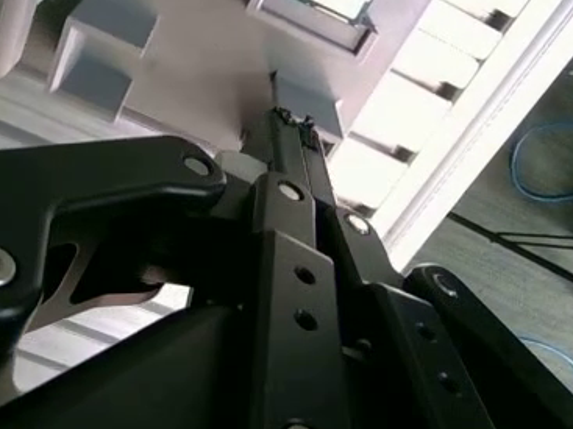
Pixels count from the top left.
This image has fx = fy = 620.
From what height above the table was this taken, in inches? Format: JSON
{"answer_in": 11}

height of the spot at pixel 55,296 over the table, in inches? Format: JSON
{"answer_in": 8}

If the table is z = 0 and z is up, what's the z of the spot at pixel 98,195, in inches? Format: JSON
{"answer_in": 8}

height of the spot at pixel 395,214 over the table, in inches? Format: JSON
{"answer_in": 0}

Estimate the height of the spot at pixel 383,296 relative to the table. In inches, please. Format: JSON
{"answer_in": 8}

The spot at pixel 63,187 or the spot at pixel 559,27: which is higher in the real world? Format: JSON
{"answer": "spot at pixel 63,187"}

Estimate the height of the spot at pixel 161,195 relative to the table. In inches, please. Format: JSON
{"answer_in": 8}

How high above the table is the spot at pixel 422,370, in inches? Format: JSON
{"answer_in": 9}

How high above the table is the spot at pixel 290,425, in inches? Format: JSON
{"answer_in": 10}

